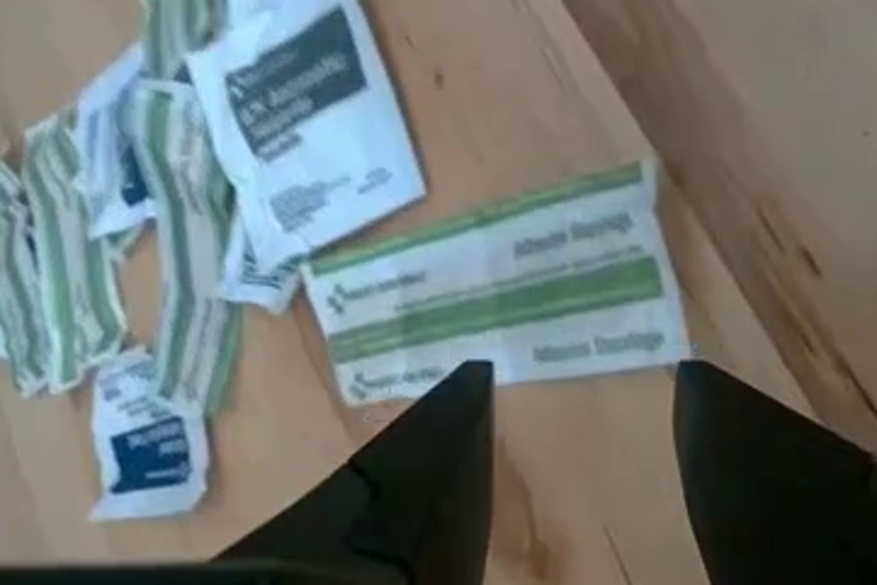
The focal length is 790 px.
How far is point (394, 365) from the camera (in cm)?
17.3
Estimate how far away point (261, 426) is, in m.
0.202
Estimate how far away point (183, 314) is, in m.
0.217
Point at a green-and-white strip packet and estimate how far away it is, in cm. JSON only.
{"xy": [530, 287], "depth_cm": 15.0}
